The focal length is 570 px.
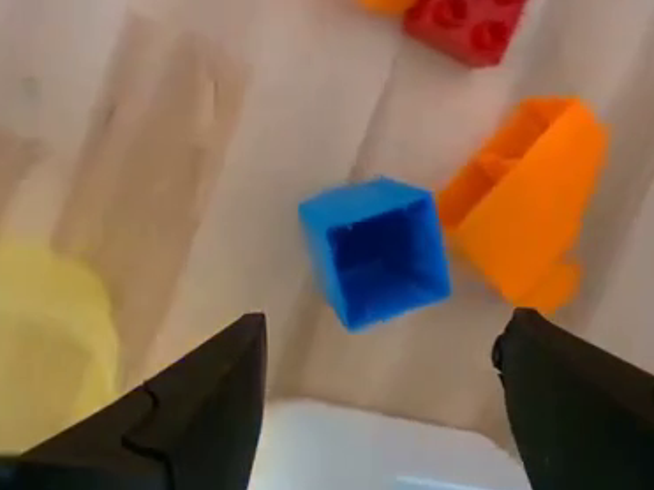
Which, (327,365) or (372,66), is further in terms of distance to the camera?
(327,365)

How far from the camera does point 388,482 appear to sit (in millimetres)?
177

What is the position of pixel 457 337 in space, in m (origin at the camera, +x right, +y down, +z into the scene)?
(0.053, 0.037, 0.232)

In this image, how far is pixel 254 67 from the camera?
189 mm

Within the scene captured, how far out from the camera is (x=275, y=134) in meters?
0.20

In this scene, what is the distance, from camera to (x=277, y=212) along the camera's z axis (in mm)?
202

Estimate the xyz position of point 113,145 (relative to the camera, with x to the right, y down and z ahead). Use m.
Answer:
(-0.069, -0.032, 0.185)

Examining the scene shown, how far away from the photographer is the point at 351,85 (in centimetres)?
19.8

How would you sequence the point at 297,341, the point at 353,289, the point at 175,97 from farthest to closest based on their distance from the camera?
the point at 297,341, the point at 175,97, the point at 353,289

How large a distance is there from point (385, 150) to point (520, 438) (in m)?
0.13

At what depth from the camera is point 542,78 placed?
213mm

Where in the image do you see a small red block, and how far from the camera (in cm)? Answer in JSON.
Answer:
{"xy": [469, 4], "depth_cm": 17.9}

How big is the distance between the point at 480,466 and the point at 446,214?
3.75 inches

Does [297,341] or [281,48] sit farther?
[297,341]

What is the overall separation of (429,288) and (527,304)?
64 mm

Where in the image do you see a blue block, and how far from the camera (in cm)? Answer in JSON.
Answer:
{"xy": [376, 251], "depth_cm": 17.3}

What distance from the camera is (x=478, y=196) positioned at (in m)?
0.19

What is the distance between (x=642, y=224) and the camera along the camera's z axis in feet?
0.78

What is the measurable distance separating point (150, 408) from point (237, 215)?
0.441 feet

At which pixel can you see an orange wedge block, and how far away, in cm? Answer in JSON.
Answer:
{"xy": [522, 201], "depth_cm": 18.8}
